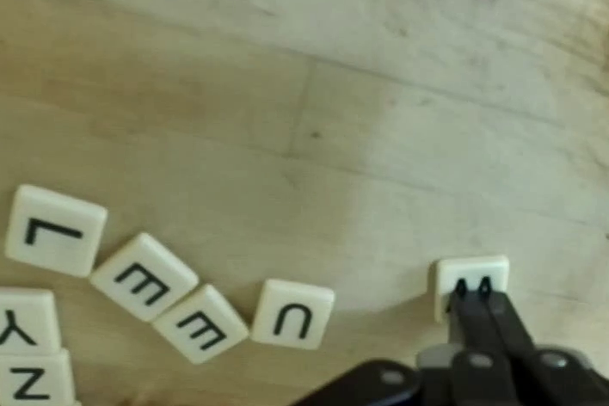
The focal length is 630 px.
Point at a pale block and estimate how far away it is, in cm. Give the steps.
Pixel: (145, 279)
Endpoints: (115, 254), (173, 303)
Span in pixels = √((173 - 115)² + (303 - 254)²) = 76 px
Actual span ≈ 1.8 cm
Distance from the camera = focal length · actual span / span in pixels = 630 · 1.8 / 76 = 14.9 cm
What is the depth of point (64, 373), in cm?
16.5
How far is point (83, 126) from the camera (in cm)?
13.4
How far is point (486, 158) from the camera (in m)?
0.15
